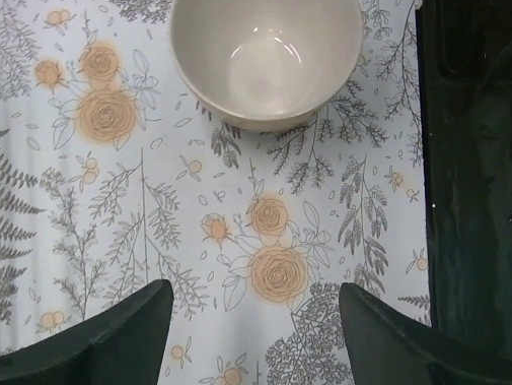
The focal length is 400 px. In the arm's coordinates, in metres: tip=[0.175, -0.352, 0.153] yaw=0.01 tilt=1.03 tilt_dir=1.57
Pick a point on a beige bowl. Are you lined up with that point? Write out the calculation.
Beige bowl: pixel (263, 60)
Going straight down, the gripper lands at: (253, 296)
Offset right in the picture ≈ 0.006 m
Offset up in the picture ≈ 0.177 m
Picture right, in the arm's axes = (cos(yaw), sin(yaw)) = (cos(0.01), sin(0.01)) = (1.000, 0.010)
Picture up, in the arm's axes = (-sin(yaw), cos(yaw)) = (-0.010, 1.000)
Move = offset right × picture right + offset up × picture up = 0.006 × (1.000, 0.010) + 0.177 × (-0.010, 1.000) = (0.004, 0.177) m
Target = tip + move = (0.175, -0.352) + (0.004, 0.177) = (0.179, -0.175) m
Distance to move = √(0.004² + 0.177²) = 0.177 m
Lined up (within 0.02 m)? 0.177 ≥ 0.02, so no
